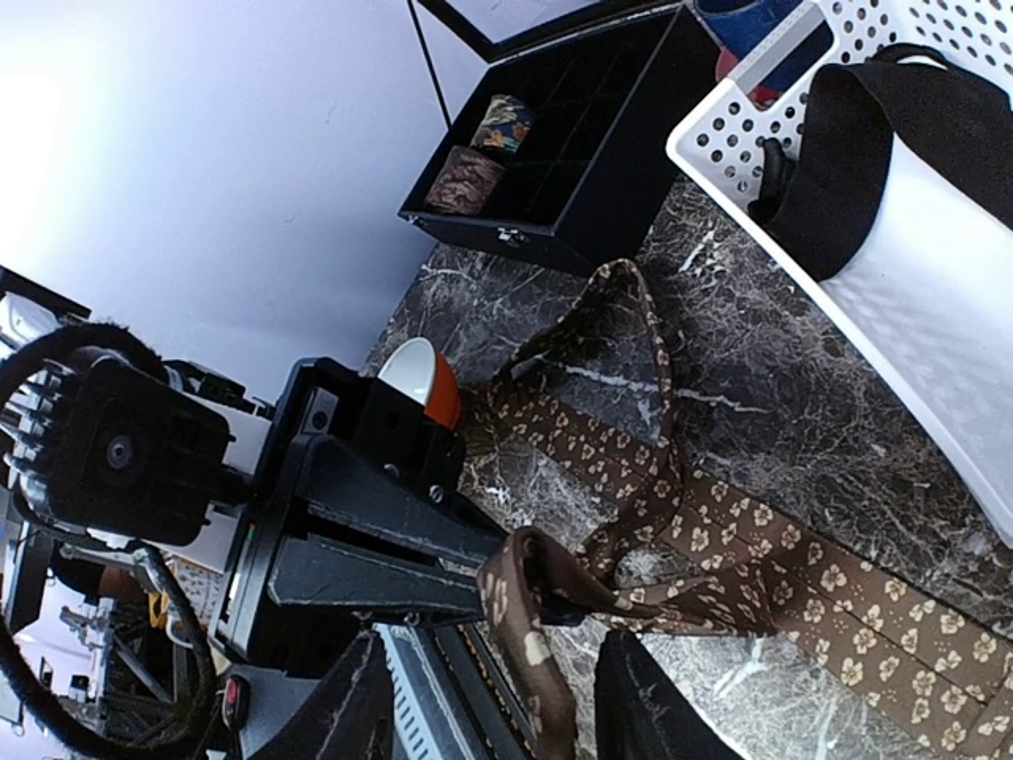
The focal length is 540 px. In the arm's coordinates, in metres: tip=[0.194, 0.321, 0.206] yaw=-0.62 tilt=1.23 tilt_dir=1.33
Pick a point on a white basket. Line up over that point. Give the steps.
White basket: at (929, 320)
Going straight down, the gripper lands at: (801, 658)
Offset right in the picture ≈ 0.116 m
Offset up in the picture ≈ 0.136 m
Picture right, in the arm's axes = (cos(yaw), sin(yaw)) = (cos(-0.62), sin(-0.62)) = (0.814, -0.581)
Picture up, in the arm's axes = (-sin(yaw), cos(yaw)) = (0.581, 0.814)
Move = offset right × picture right + offset up × picture up = 0.116 × (0.814, -0.581) + 0.136 × (0.581, 0.814) = (0.173, 0.043) m
Goal = tip + move = (0.194, 0.321) + (0.173, 0.043) = (0.367, 0.364) m
Distance to move = √(0.173² + 0.043²) = 0.178 m
Lined up already (within 0.02 m)? 0.178 ≥ 0.02, so no
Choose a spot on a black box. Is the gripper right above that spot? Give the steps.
Black box: at (578, 197)
Going straight down, the gripper lands at: (801, 658)
Offset right in the picture ≈ -0.043 m
Offset up in the picture ≈ 0.305 m
Picture right, in the arm's axes = (cos(yaw), sin(yaw)) = (cos(-0.62), sin(-0.62)) = (0.814, -0.581)
Picture up, in the arm's axes = (-sin(yaw), cos(yaw)) = (0.581, 0.814)
Move = offset right × picture right + offset up × picture up = -0.043 × (0.814, -0.581) + 0.305 × (0.581, 0.814) = (0.142, 0.273) m
Goal = tip + move = (0.194, 0.321) + (0.142, 0.273) = (0.336, 0.594) m
Distance to move = √(0.142² + 0.273²) = 0.308 m
Lined up (within 0.02 m)? 0.308 ≥ 0.02, so no
